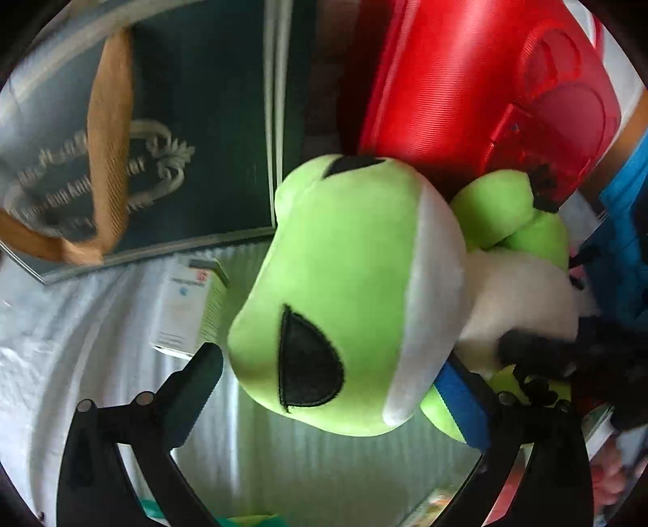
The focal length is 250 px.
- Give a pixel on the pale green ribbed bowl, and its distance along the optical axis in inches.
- I'd need a view that shows the pale green ribbed bowl, and this one doesn't.
